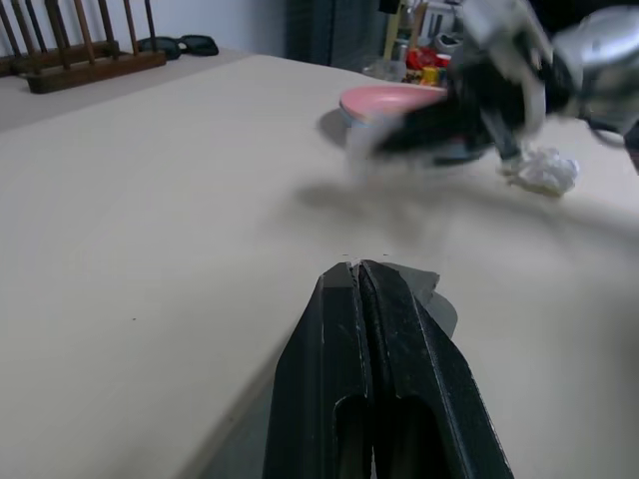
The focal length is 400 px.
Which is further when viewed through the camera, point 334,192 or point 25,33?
point 25,33

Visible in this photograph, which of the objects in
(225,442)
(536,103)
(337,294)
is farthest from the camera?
(536,103)

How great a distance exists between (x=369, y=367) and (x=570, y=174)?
0.388m

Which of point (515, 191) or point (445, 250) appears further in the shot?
point (515, 191)

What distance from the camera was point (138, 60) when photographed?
23.70 inches

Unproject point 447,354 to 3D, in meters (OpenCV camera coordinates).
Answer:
(0.021, 0.019, 0.066)

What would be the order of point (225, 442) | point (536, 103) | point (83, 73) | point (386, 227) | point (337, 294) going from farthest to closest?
1. point (83, 73)
2. point (386, 227)
3. point (536, 103)
4. point (225, 442)
5. point (337, 294)

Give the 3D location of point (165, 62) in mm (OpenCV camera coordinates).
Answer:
(-264, -302, 655)

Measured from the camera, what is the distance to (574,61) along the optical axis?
23.7cm

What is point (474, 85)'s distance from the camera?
0.238 m

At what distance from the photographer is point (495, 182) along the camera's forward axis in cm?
38.4

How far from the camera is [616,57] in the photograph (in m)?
0.240

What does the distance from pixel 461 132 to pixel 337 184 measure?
12.4cm

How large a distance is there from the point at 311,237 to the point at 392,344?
220 millimetres

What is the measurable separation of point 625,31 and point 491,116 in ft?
0.325

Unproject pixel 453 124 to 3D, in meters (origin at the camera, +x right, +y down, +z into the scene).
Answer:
(0.085, -0.075, 0.252)

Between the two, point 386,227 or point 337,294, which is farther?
point 386,227

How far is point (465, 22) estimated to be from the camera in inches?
8.98

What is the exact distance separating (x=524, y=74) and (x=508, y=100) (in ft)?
0.053

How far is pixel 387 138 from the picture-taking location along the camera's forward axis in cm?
27.0

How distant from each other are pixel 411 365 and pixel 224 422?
135mm

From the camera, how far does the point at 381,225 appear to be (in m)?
0.302

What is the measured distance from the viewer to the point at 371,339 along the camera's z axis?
0.068 m
